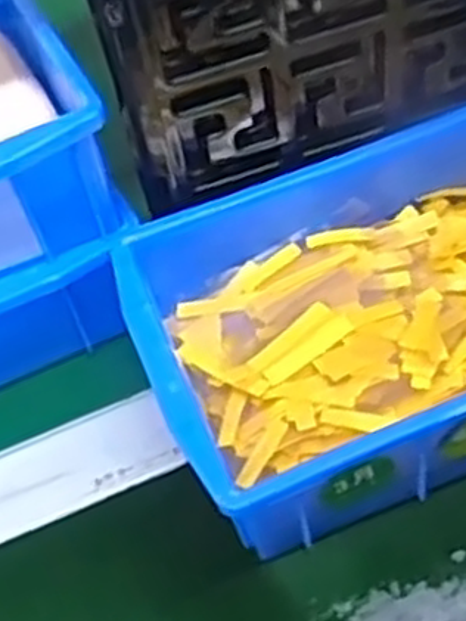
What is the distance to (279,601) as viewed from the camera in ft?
1.148

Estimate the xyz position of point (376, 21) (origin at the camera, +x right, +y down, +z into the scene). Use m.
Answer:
(0.053, -0.105, 0.362)

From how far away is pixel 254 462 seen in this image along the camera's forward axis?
35.5cm

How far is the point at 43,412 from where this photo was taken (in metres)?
0.487

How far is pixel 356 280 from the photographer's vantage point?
39.5cm

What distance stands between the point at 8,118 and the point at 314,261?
0.439ft

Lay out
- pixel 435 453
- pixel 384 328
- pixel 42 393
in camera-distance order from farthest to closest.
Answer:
pixel 42 393 > pixel 384 328 > pixel 435 453

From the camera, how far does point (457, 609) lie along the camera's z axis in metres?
0.335

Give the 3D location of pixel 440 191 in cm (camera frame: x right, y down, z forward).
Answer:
(8.9, -5.1, 41.8)

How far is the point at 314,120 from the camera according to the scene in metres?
0.387

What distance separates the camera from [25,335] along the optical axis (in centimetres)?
41.2

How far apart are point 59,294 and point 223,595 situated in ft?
0.460

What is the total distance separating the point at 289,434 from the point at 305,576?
53 mm

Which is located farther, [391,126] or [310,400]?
[391,126]

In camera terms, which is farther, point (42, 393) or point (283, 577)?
point (42, 393)

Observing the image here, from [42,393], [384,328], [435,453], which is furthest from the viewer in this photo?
[42,393]

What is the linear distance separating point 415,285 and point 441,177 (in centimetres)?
5.6

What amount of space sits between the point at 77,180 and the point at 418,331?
5.48 inches

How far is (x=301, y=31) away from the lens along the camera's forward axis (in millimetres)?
355

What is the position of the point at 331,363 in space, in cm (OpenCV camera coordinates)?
(3.7, 2.0, 36.5)

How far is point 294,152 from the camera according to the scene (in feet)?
1.292

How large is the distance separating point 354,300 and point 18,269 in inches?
5.17
